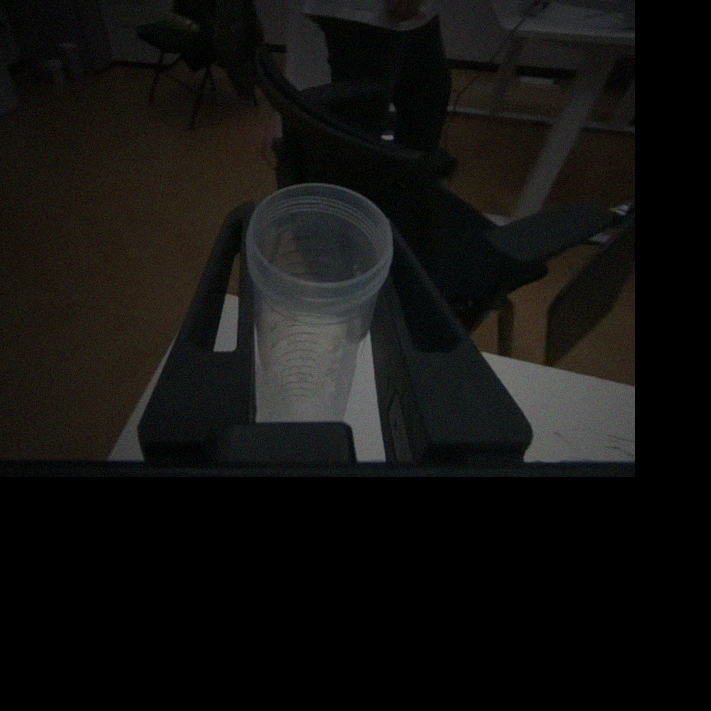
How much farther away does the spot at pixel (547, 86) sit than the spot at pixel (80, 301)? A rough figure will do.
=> 146 cm
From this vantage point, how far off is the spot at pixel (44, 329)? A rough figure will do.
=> 118 cm
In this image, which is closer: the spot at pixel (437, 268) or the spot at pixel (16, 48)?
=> the spot at pixel (437, 268)
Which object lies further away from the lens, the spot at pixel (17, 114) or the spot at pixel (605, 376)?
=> the spot at pixel (17, 114)
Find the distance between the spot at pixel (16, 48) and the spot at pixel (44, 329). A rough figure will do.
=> 228 cm
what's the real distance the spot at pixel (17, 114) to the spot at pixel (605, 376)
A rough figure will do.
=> 277 cm
